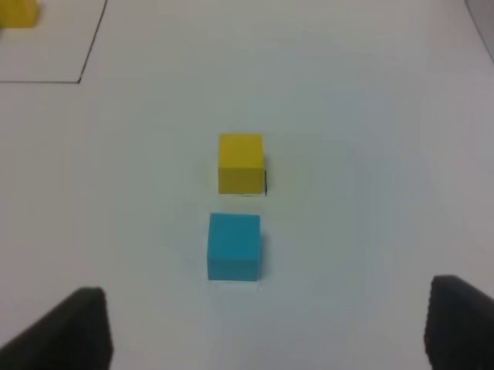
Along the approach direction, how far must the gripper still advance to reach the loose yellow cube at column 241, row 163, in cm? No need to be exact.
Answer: Approx. 22cm.
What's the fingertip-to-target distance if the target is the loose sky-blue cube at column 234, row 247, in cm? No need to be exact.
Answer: Approx. 18cm.
